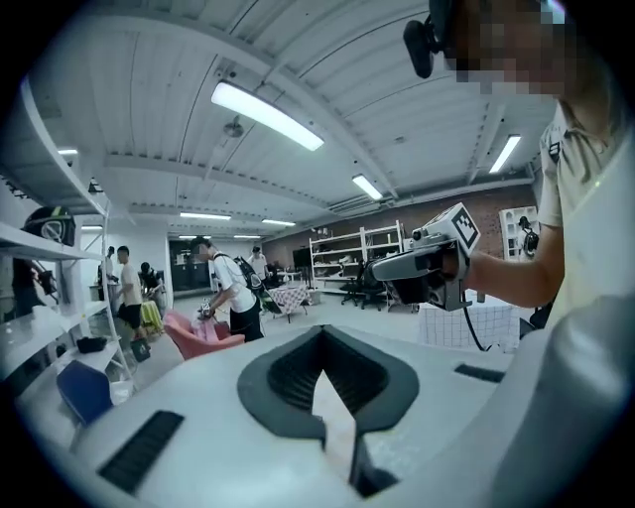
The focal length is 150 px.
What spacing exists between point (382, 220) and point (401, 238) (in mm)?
1044

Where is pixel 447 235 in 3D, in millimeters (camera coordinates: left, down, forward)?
(-195, -23, 183)

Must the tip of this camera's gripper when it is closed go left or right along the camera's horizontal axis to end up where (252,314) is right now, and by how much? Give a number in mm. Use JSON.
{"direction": "left", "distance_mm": 729}

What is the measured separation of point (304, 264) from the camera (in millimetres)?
5601

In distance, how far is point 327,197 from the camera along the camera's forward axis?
408.3cm

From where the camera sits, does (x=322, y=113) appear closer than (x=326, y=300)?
Yes

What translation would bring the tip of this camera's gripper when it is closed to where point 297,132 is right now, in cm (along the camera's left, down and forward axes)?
(22.5, -127.8, 119.2)

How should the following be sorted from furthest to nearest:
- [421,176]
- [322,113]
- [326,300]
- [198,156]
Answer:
[326,300] > [421,176] > [198,156] > [322,113]

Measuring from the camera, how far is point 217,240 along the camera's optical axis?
18.247 feet

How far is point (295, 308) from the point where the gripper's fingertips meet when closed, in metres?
3.24

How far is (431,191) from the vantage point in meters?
3.21

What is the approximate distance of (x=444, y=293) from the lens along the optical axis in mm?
182

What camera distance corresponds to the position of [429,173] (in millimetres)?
2679

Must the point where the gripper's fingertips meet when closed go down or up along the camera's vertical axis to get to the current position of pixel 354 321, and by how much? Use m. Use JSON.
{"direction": "down", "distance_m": 1.355}

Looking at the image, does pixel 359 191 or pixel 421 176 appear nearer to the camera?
pixel 421 176

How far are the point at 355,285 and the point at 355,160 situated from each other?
9.478ft

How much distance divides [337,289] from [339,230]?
6.677 feet

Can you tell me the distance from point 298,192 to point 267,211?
158.6cm

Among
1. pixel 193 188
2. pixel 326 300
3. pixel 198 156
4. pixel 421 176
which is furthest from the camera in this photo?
pixel 326 300

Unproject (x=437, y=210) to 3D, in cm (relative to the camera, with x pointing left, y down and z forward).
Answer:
(-317.2, -107.0, 331.1)

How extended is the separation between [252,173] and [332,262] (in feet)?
11.47

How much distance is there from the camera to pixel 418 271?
179 mm

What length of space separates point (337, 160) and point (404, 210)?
8.659 feet

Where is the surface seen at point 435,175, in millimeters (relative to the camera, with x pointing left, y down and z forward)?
(-2713, -1762, 2734)

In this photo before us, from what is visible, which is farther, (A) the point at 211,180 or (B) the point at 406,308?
(B) the point at 406,308

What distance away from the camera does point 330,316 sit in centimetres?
316.0

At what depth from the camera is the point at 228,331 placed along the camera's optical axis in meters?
1.54
